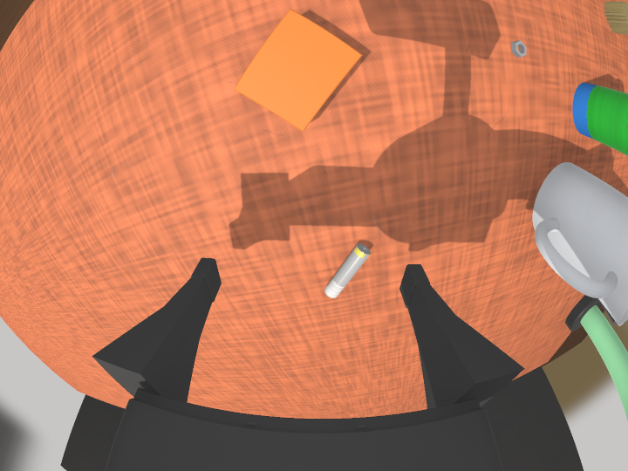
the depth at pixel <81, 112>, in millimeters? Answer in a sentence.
From where the picture was taken, pixel <81, 112> is about 104 millimeters away.

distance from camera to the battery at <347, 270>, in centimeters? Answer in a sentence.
The z-distance from the camera to the battery at <347, 270> is 16.2 centimeters.

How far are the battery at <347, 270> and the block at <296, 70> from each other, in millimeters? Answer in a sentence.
The battery at <347, 270> and the block at <296, 70> are 121 millimeters apart.

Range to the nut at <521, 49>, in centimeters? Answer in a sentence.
The z-distance from the camera to the nut at <521, 49> is 8.6 centimeters.

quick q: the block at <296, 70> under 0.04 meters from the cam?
Nope

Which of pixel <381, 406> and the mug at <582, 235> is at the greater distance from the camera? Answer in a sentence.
Measured from the camera, the farther of pixel <381, 406> and the mug at <582, 235> is pixel <381, 406>.

